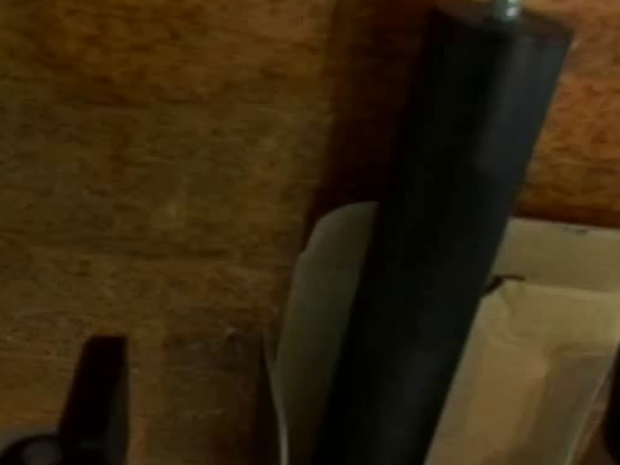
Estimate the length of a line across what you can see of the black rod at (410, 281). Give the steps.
True size ≈ 2.4 cm
Edge pixels: (362, 265), (479, 304)
Apparent size = √((479 - 362)² + (304 - 265)²) = 123 px
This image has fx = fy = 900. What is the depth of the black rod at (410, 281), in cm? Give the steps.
Distance from the camera = focal length × true size / apparent size = 900 × 2.4 / 123 = 17.6 cm
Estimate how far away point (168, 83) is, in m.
0.186
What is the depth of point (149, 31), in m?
0.181
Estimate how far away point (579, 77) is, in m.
0.191
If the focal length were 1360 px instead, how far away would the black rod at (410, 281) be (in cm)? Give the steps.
Distance from the camera = focal length × true size / apparent size = 1360 × 2.4 / 123 = 26.5 cm
